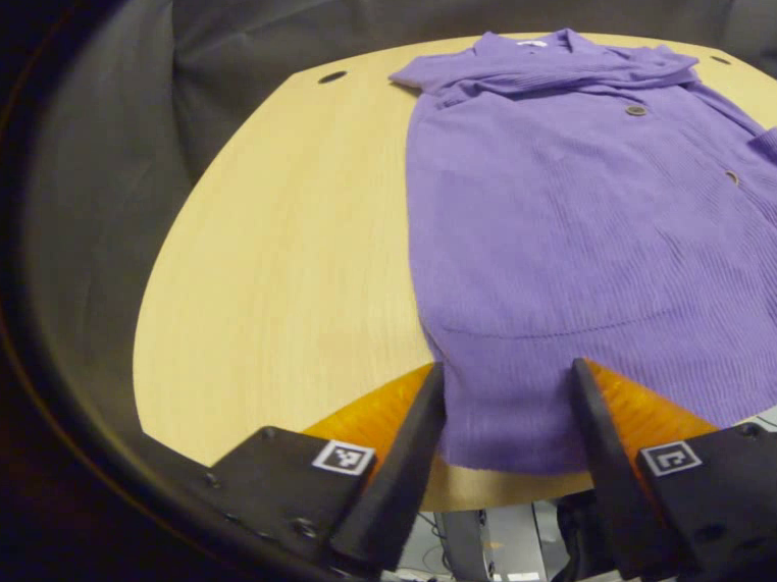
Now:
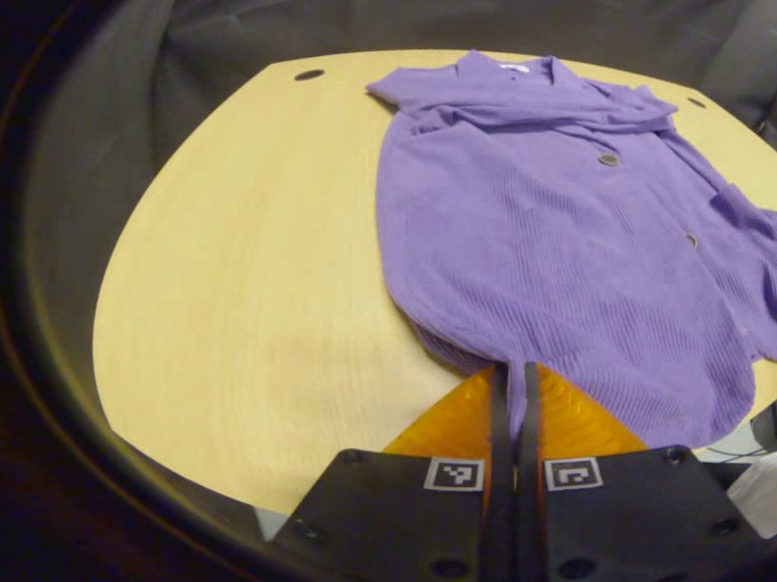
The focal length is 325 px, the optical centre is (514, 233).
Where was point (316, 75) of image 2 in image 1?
[339, 76]
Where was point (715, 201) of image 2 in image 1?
[752, 143]
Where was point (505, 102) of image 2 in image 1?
[525, 70]
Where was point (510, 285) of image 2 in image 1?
[546, 232]
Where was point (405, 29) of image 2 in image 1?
[418, 24]
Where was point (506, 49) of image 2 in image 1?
[521, 30]
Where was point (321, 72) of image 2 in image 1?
[344, 73]
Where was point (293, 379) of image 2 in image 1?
[326, 344]
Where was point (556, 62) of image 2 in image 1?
[572, 34]
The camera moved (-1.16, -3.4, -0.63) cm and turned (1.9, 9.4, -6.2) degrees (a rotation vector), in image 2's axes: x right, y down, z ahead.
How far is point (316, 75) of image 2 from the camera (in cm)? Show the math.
Match in image 1: (339, 76)
Lens distortion: too large to triangulate
Depth by eye ≈ 46.9 cm
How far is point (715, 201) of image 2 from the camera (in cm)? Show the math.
Match in image 1: (752, 143)
Lens distortion: too large to triangulate
Depth by eye ≈ 33.5 cm
